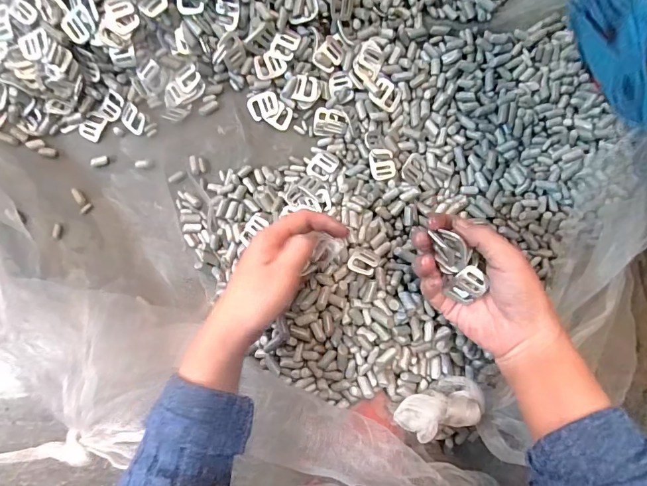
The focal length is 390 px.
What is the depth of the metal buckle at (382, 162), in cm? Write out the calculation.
Edge pixels: (382, 148), (382, 181)
Physical size ≈ 3.5 cm
Size in pixels = 181 − 148 = 33 px
Distance from the camera = focal length × physical size ÷ size in pixels = 390 × 3.5 ÷ 33 = 41.4 cm
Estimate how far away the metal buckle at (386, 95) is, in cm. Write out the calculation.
Edge pixels: (369, 81), (396, 108)
Physical size ≈ 4.1 cm
Size in pixels = √((396 − 369)² + (108 − 81)²) = 38 px
Distance from the camera = focal length × physical size ÷ size in pixels = 390 × 4.1 ÷ 38 = 42.1 cm
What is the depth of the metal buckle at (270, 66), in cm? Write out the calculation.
Edge pixels: (253, 66), (287, 66)
Physical size ≈ 3.6 cm
Size in pixels = 287 − 253 = 34 px
Distance from the camera = focal length × physical size ÷ size in pixels = 390 × 3.6 ÷ 34 = 41.3 cm
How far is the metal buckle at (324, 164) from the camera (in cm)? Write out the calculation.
Edge pixels: (310, 160), (336, 170)
Physical size ≈ 3.1 cm
Size in pixels = √((336 − 310)² + (170 − 160)²) = 28 px
Distance from the camera = focal length × physical size ÷ size in pixels = 390 × 3.1 ÷ 28 = 43.2 cm
